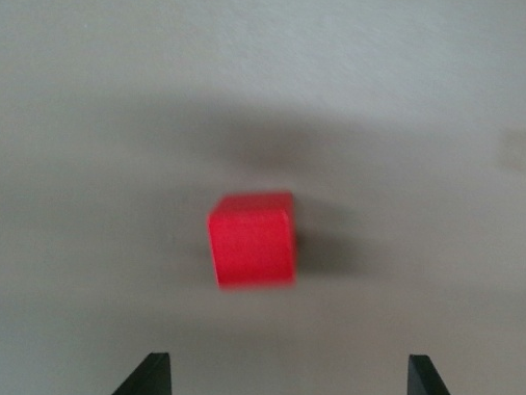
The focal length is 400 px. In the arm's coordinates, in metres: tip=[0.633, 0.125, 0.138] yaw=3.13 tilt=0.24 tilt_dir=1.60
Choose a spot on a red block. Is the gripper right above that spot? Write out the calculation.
Red block: at (252, 225)
Where the gripper would land: (297, 267)
Error right in the picture ≈ -0.025 m
Error up in the picture ≈ 0.029 m
Picture right, in the arm's axes = (cos(yaw), sin(yaw)) = (cos(3.13), sin(3.13)) = (-1.000, 0.012)
Picture up, in the arm's axes = (-sin(yaw), cos(yaw)) = (-0.012, -1.000)
Move = error right * picture right + error up * picture up = -0.025 * (-1.000, 0.012) + 0.029 * (-0.012, -1.000) = (0.025, -0.029) m
Target = tip + move = (0.633, 0.125) + (0.025, -0.029) = (0.658, 0.096) m
Distance to move = sqrt(0.025^2 + (-0.029)^2) = 0.038 m
Lined up (within 0.02 m)? 0.038 >= 0.02, so no
